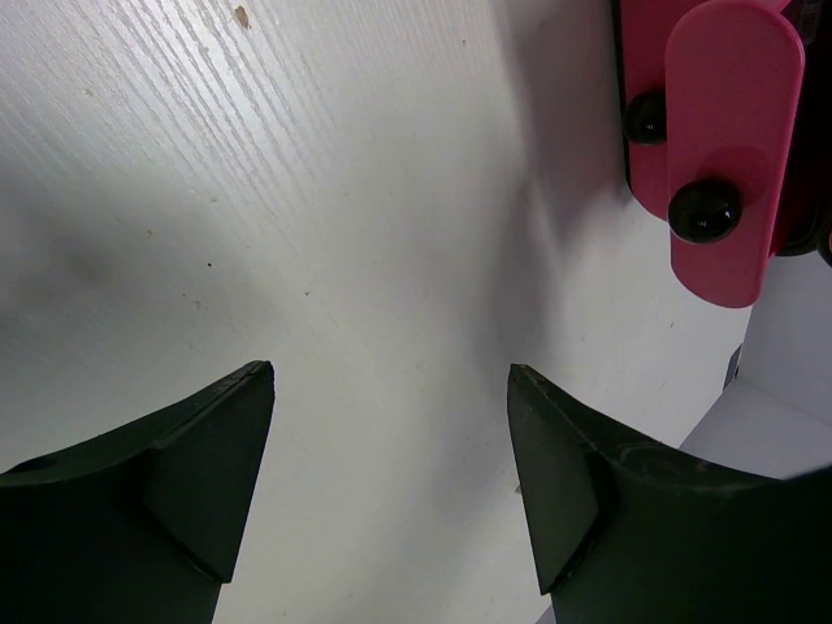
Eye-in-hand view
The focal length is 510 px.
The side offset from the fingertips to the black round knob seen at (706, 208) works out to 14 cm to the right.
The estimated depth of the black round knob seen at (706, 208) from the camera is 23 cm.
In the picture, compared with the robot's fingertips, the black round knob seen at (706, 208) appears higher.
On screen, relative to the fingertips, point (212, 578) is lower.
